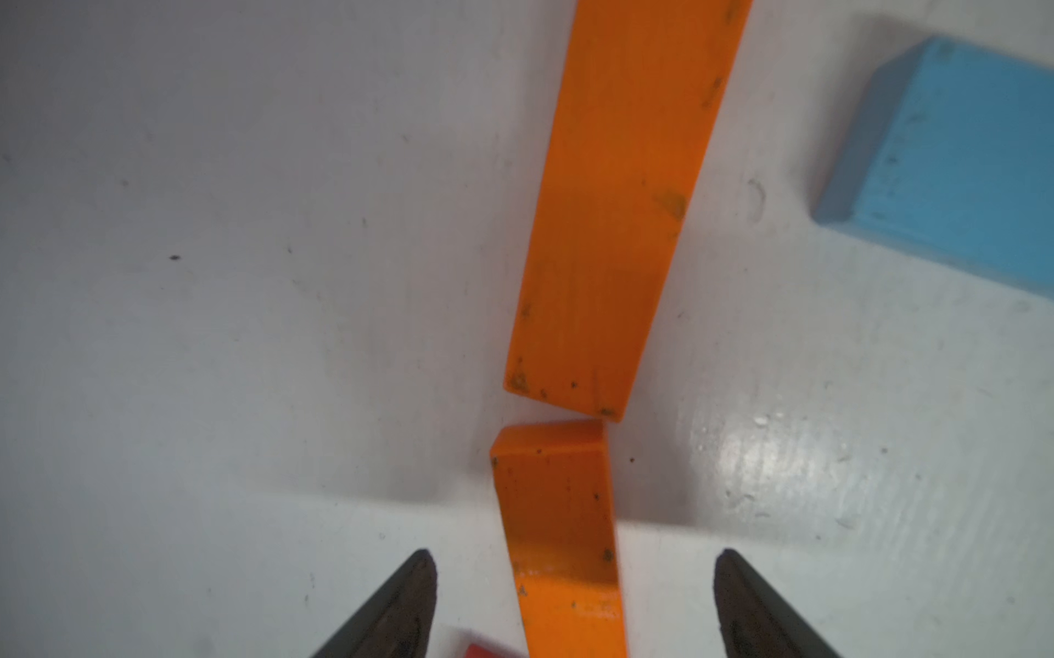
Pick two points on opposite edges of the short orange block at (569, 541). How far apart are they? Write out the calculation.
Physical size ≈ 2.8 cm
Edge pixels: (507, 547), (615, 537)
Apparent size = √((615 - 507)² + (547 - 537)²) = 108 px
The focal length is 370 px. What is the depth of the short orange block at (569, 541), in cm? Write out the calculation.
Depth = focal length · physical size / apparent size = 370 · 2.8 / 108 = 9.6 cm
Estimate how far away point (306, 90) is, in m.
0.083
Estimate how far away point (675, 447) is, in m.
0.099
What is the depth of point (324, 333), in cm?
9.9
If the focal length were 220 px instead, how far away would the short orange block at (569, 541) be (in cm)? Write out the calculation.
Depth = focal length · physical size / apparent size = 220 · 2.8 / 108 = 5.7 cm
